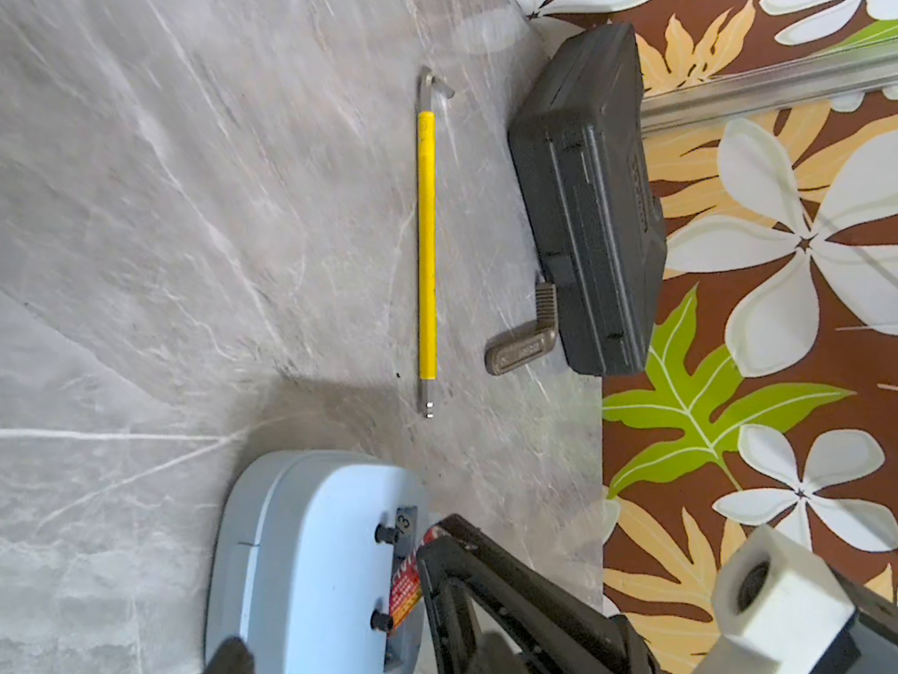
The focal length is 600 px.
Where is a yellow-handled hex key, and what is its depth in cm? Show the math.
Location: (432, 84)
Endpoints: (417, 397), (436, 76)
Apparent size = sqrt((436 - 417)^2 + (397 - 76)^2) = 322 px
True size: about 17.6 cm
Distance = focal length * true size / apparent size = 600 * 17.6 / 322 = 32.8 cm
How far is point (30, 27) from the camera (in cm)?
16.7
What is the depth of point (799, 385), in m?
0.598
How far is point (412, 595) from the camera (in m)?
0.241
